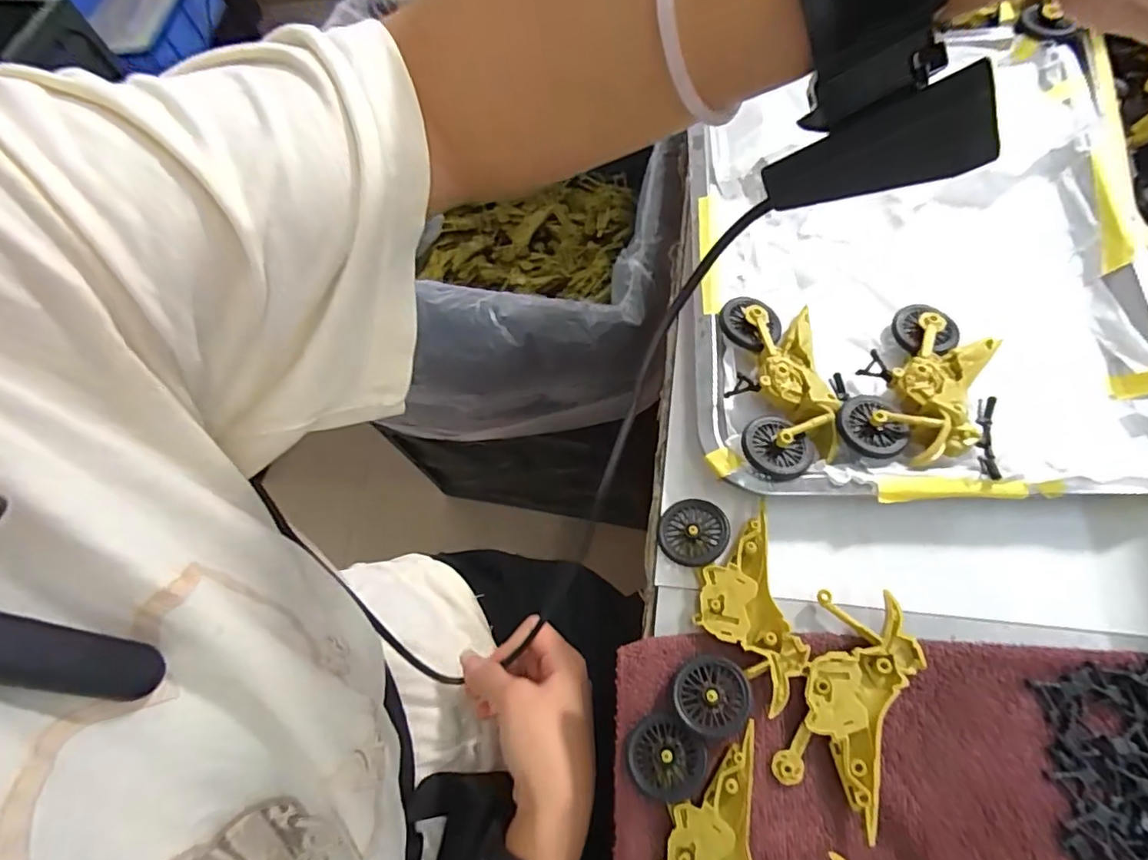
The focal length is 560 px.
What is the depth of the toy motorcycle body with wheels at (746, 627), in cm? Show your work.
Opposite edges: (760, 511), (772, 718)
Physical size ≈ 10.6 cm
Apparent size = √((772 - 760)² + (718 - 511)²) = 207 px
Depth = focal length × physical size / apparent size = 560 × 10.6 / 207 = 28.7 cm
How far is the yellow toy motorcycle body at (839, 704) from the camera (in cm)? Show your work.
Opposite edges: (821, 593), (873, 845)
Physical size ≈ 12.3 cm
Apparent size = √((873 - 821)² + (845 - 593)²) = 257 px
Depth = focal length × physical size / apparent size = 560 × 12.3 / 257 = 26.8 cm
